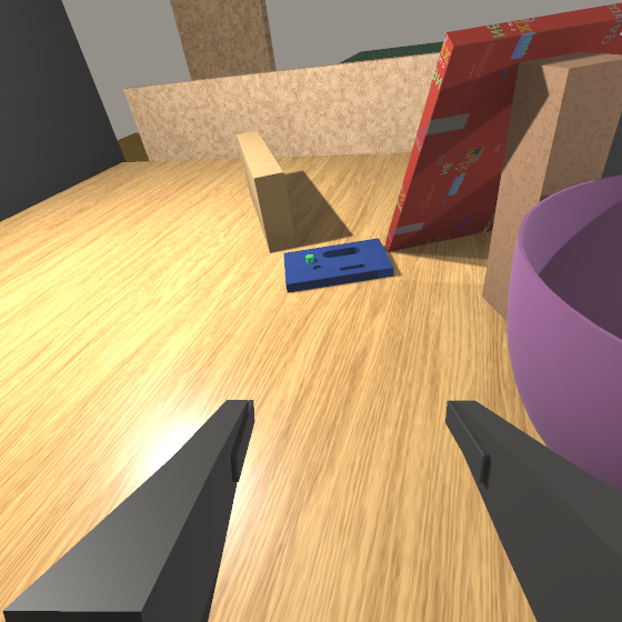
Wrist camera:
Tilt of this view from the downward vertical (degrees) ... 53°
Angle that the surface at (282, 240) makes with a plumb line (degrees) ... 0°
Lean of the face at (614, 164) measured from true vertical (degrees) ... 0°
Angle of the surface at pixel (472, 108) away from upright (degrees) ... 31°
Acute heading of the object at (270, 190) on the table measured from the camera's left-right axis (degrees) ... 77°
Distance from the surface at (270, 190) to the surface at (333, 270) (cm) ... 11.8 centimeters
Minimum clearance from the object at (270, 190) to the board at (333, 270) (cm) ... 2.6 centimeters
